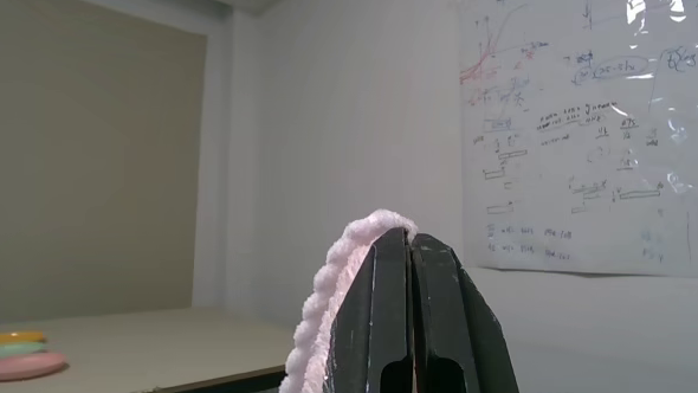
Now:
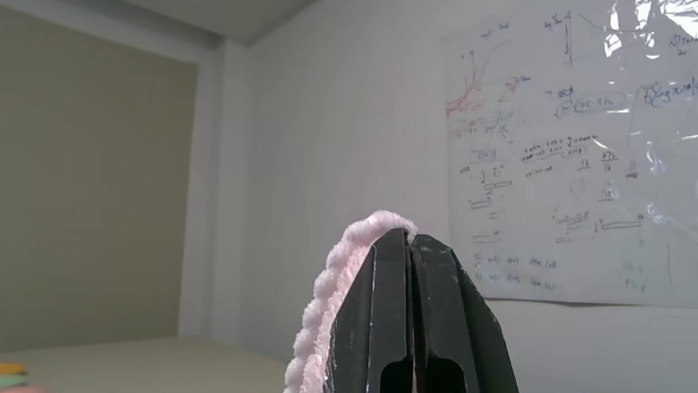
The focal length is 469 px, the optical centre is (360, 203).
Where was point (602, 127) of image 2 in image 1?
[622, 93]
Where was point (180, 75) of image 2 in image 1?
[189, 46]
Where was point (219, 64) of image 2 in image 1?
[228, 35]
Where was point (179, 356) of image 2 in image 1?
[193, 326]
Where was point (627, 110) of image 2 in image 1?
[649, 75]
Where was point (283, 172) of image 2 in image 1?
[294, 144]
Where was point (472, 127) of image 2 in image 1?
[487, 95]
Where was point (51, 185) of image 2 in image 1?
[63, 158]
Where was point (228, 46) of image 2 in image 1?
[237, 16]
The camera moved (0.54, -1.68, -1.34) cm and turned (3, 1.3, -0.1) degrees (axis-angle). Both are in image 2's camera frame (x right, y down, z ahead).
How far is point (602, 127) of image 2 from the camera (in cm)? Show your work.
Same point in image 1: (622, 93)
Lens distortion: small
With the camera's turn undone = (622, 93) rotated by (-3, -1.3, 0.1) degrees = (606, 120)
Parallax in y = 120 − 127 = -7 px, too small to triangulate
Depth by eye ≈ 128.6 cm
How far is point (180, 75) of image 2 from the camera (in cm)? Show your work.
Same point in image 1: (189, 46)
Lens distortion: small
With the camera's turn undone = (189, 46) rotated by (-3, -1.3, 0.1) degrees = (180, 71)
Parallax in y = 71 − 75 = -4 px, too small to triangulate
Depth by eye ≈ 264.2 cm
